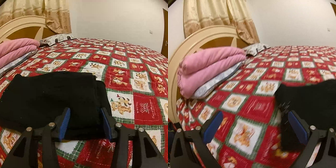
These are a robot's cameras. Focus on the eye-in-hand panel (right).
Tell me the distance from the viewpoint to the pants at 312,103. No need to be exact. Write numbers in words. One hundred thirty-eight millimetres
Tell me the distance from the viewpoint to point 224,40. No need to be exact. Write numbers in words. Eight hundred seventy-nine millimetres
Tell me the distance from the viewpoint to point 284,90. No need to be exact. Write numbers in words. One hundred ninety-nine millimetres
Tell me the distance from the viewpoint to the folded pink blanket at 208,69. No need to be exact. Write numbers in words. Three hundred eighty-five millimetres
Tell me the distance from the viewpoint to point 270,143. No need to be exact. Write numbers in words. One hundred twenty-eight millimetres
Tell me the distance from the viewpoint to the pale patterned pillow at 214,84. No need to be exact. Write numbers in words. Three hundred ninety-three millimetres
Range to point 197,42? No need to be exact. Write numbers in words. Five hundred seventy-eight millimetres
